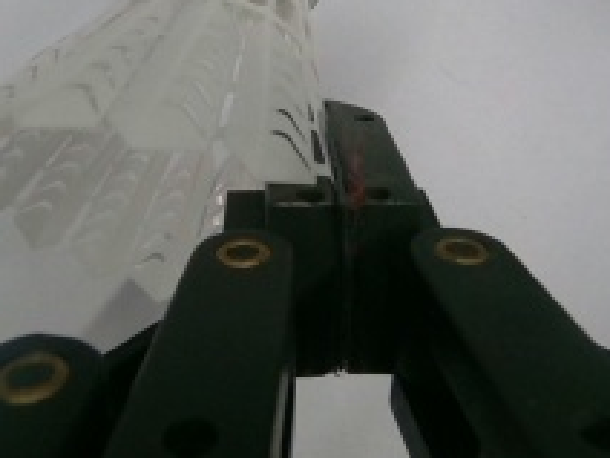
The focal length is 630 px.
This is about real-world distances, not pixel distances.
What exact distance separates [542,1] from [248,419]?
6.66 inches

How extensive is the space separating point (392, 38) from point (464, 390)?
0.415 ft

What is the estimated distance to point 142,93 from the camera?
0.371ft

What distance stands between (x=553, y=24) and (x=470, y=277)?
13.6 cm

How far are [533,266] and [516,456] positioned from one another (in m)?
0.123

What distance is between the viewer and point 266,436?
0.176 ft

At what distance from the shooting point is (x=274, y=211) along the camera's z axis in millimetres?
90

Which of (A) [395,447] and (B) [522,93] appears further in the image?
(B) [522,93]

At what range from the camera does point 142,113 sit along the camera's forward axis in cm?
11.3

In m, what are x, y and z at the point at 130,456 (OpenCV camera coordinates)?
(-0.014, 0.019, 0.051)

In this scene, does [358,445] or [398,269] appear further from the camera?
[358,445]

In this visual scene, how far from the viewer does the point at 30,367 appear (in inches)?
2.44

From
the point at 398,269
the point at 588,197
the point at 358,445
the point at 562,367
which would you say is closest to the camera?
the point at 562,367

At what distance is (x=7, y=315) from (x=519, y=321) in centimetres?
11.9

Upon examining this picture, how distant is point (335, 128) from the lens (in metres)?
0.122

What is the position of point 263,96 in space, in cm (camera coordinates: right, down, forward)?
(-0.8, -2.4, 11.4)

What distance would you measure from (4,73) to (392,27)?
103mm

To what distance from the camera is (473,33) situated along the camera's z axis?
0.578ft

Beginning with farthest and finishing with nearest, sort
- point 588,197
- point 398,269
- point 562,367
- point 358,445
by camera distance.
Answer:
point 588,197, point 358,445, point 398,269, point 562,367

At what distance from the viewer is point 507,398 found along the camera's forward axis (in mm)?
57

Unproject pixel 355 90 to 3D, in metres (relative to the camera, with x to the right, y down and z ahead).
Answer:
(0.013, -0.037, 0.167)

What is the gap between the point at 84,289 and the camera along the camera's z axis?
144 millimetres
